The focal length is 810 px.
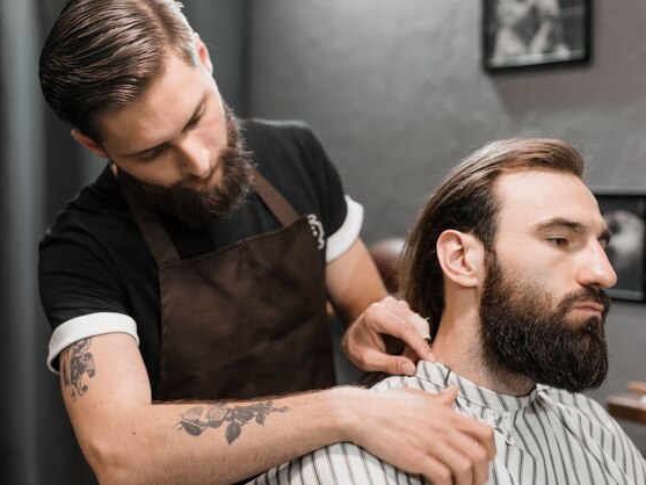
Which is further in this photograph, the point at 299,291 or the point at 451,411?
the point at 299,291

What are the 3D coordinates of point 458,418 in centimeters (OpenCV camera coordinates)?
(21, 27, 125)

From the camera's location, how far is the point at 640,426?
8.12 ft

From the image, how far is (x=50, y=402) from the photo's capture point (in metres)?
2.74

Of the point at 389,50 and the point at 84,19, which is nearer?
the point at 84,19

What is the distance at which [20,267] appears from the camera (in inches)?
103

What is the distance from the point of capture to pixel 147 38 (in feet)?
5.00

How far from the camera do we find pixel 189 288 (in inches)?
68.7

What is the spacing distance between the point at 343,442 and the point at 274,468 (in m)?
0.16

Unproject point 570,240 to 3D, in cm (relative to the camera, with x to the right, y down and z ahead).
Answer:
(46, 0, 152)

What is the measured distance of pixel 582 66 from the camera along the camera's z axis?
2.53m

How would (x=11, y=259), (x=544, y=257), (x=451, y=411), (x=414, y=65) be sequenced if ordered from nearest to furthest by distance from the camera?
1. (x=451, y=411)
2. (x=544, y=257)
3. (x=11, y=259)
4. (x=414, y=65)

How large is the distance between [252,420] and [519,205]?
643 mm

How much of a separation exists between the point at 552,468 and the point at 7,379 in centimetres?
176

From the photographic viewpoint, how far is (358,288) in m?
2.06

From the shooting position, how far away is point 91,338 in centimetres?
154

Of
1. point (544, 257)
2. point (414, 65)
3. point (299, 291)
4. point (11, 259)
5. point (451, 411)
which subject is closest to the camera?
point (451, 411)

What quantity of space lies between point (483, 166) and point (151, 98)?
2.17ft

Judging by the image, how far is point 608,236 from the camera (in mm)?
1577

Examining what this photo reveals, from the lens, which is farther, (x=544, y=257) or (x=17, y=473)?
(x=17, y=473)

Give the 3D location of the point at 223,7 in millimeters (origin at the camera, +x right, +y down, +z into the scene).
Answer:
(-424, -999, 3459)

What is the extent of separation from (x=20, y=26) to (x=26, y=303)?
34.8 inches

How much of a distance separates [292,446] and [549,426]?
62 centimetres
